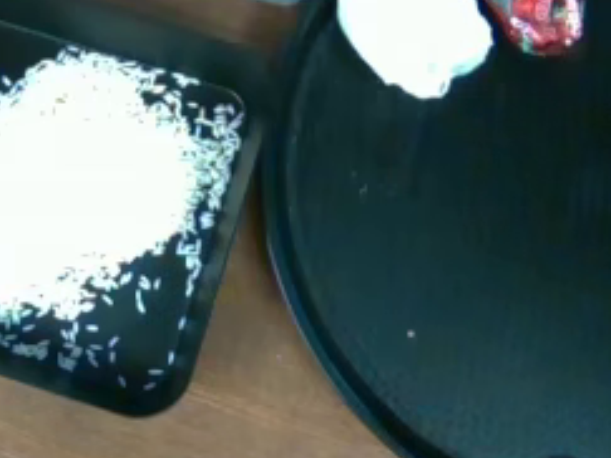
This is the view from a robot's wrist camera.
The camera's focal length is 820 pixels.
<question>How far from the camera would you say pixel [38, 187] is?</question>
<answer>Roughly 41.2 centimeters</answer>
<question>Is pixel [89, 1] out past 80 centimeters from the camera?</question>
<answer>No</answer>
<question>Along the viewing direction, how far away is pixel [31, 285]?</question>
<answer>Roughly 40.4 centimeters</answer>
